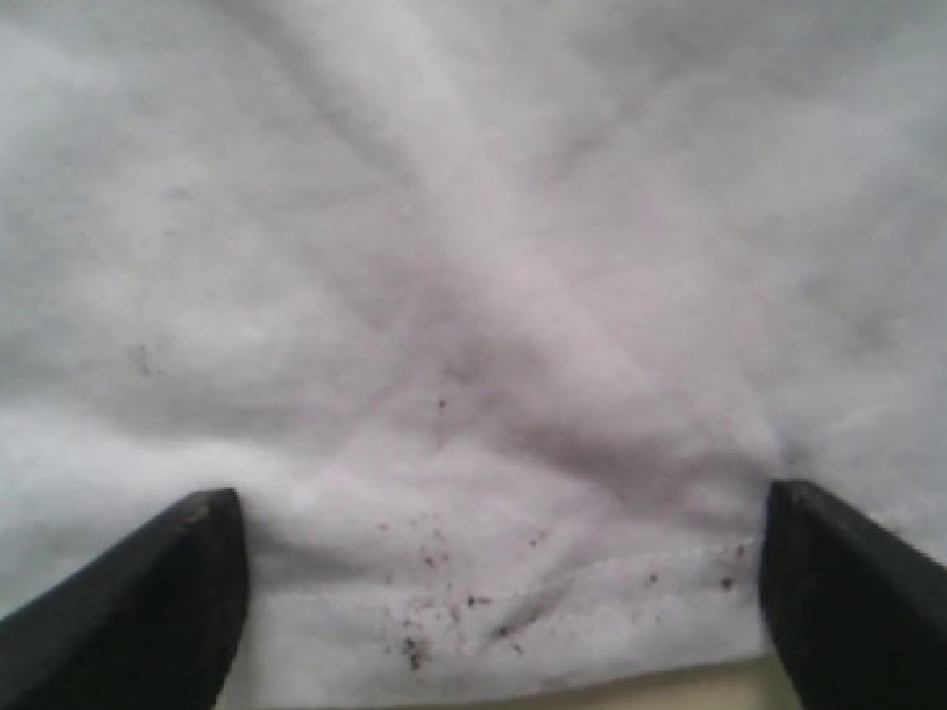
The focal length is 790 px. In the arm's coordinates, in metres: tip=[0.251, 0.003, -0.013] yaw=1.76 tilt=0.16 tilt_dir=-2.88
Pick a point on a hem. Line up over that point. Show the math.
Hem: at (517, 628)
Spot straight below the gripper: (508, 542)
Error right in the image ≈ 0.002 m
Error up in the image ≈ -0.013 m
Image right, in the arm's axes = (cos(yaw), sin(yaw)) = (cos(1.76), sin(1.76)) = (-0.188, 0.982)
Image up, in the arm's axes = (-sin(yaw), cos(yaw)) = (-0.982, -0.188)
Move = error right * image right + error up * image up = 0.002 * (-0.188, 0.982) + (-0.013) * (-0.982, -0.188) = (0.012, 0.004) m
Target = tip + move = (0.251, 0.003) + (0.012, 0.004) = (0.263, 0.007) m
Length of the move = sqrt(0.012^2 + 0.004^2) = 0.013 m
Already lined up (within 0.02 m)? 0.013 < 0.02, so yes
